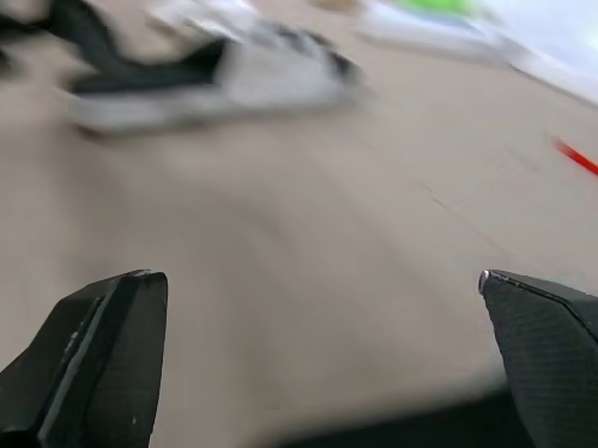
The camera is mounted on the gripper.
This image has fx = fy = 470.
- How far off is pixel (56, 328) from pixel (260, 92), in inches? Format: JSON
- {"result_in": 13.6}
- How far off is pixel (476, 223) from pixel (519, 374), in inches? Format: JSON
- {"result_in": 9.7}
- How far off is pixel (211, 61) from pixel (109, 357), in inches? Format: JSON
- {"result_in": 13.1}
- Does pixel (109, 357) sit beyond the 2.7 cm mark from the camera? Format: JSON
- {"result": true}
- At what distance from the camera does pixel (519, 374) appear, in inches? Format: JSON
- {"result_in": 3.5}
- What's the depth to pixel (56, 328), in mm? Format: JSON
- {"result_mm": 65}
